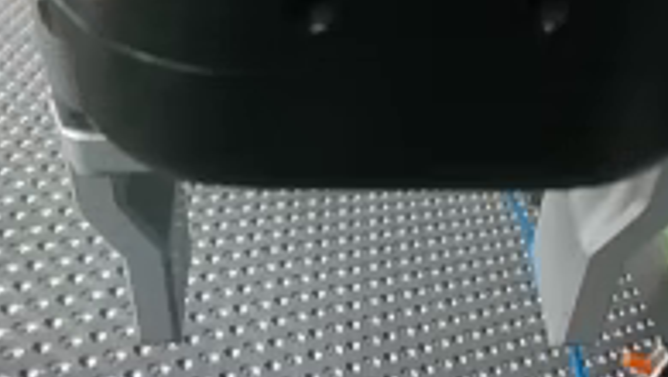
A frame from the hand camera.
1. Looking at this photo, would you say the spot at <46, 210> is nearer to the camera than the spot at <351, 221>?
Yes.
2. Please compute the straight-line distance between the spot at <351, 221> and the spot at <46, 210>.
19.9 centimetres
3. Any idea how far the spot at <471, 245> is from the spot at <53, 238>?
Close to 28.6 centimetres.
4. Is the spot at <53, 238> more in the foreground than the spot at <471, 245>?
Yes.
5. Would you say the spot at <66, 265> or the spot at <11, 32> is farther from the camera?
The spot at <11, 32> is farther.
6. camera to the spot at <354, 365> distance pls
50.6 centimetres, roughly.
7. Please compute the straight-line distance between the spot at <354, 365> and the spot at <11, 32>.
roughly 37.7 centimetres
